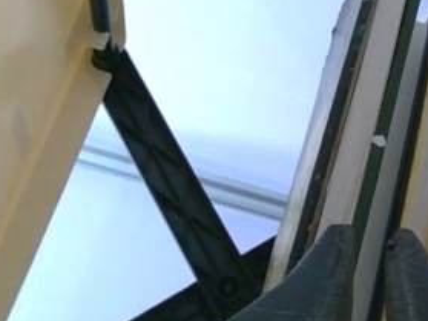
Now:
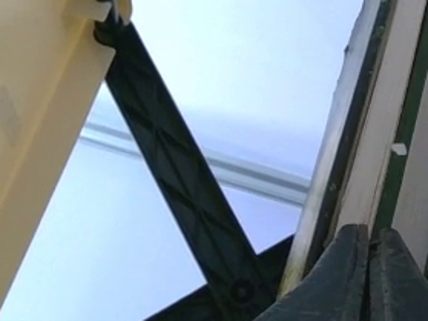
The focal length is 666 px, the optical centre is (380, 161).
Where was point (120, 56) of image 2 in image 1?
[115, 79]
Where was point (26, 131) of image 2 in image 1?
[35, 147]
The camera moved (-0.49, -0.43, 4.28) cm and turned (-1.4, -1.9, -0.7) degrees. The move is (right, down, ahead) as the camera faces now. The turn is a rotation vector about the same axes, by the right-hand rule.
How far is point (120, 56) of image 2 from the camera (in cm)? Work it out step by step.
Match in image 1: (115, 79)
Lens distortion: small
Corrected for the turn = (115, 79) rotated by (1.4, 1.9, 0.7) degrees = (141, 60)
Shift in x = 141 - 120 = 21 px
Pixels from centre = 141 - 380 = -239 px
Depth = (focal length * move right - pixels from centre * move ahead) / shift = (666 * (-0.49) - (-239) * 4.28) / 21 = (-326.34 - (-1022.92)) / 21 = 696.58 / 21 = 33.2 cm
